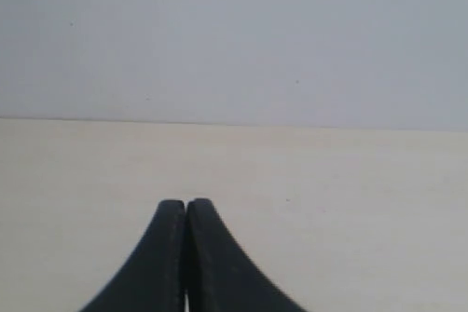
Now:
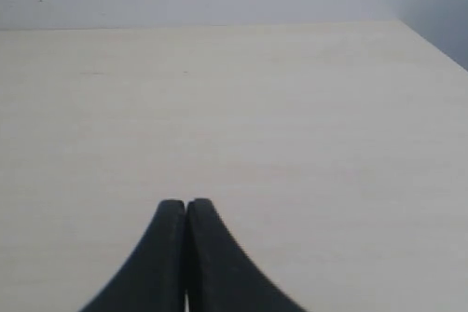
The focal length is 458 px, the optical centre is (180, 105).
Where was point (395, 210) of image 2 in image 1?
out of view
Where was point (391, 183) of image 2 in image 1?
out of view
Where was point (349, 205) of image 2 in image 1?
out of view
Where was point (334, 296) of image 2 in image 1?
out of view
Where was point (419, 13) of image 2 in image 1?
out of view
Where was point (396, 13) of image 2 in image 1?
out of view
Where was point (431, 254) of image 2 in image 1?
out of view
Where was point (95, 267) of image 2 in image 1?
out of view
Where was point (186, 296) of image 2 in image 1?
on the gripper
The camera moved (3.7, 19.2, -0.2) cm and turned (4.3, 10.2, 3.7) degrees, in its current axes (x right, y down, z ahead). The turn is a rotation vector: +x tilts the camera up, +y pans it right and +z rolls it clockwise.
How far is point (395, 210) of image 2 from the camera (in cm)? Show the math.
In image 1: out of view, so can't triangulate
Depth by eye ~ 37.3 cm
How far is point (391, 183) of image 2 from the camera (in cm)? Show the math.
In image 1: out of view, so can't triangulate
Depth by eye ~ 40.0 cm
